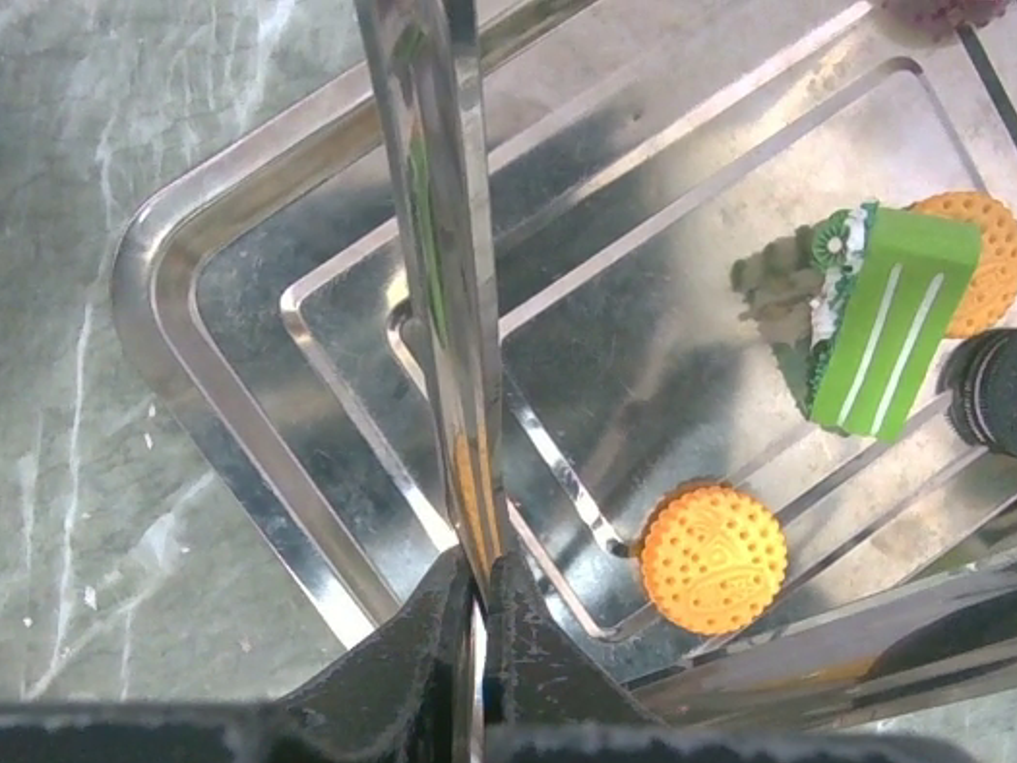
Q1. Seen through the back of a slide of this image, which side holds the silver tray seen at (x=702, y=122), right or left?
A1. left

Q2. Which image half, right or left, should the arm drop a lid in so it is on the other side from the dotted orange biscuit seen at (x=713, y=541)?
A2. left

